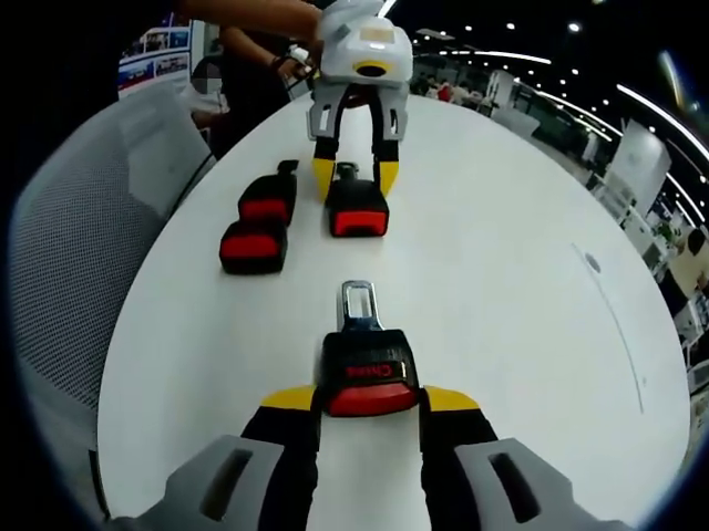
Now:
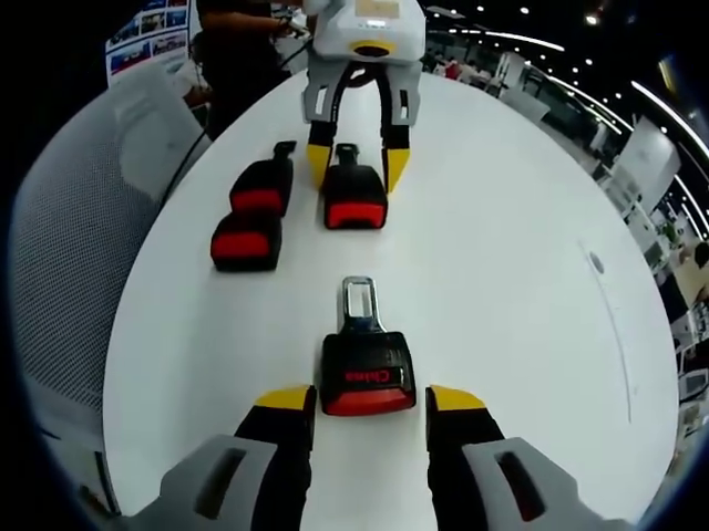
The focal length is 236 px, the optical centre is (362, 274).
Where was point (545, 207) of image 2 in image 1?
[539, 214]
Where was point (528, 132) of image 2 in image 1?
[521, 146]
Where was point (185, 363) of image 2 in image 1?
[189, 360]
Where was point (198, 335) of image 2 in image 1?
[204, 334]
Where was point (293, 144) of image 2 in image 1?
[295, 162]
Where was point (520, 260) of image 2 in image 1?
[516, 262]
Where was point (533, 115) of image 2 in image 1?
[524, 131]
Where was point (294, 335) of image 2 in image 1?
[299, 333]
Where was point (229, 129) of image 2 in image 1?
[234, 149]
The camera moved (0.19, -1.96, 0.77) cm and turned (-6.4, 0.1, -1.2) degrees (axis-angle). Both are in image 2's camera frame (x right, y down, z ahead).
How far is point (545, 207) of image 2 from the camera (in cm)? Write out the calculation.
Match in image 1: (539, 214)
Lens distortion: too large to triangulate
Estimated depth ~ 30.3 cm
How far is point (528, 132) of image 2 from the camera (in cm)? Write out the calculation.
Match in image 1: (521, 146)
Lens distortion: too large to triangulate
Estimated depth ~ 63.0 cm
